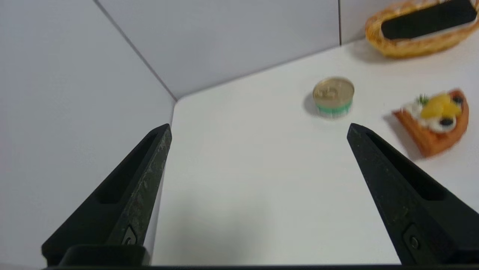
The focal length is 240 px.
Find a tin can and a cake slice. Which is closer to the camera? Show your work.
Tin can: at (333, 97), depth ≈ 39.8 cm
Cake slice: at (434, 119), depth ≈ 30.8 cm
Depths: 30.8 < 39.8
Closer: cake slice
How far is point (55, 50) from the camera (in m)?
0.327
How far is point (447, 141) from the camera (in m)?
0.302
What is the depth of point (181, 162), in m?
0.487
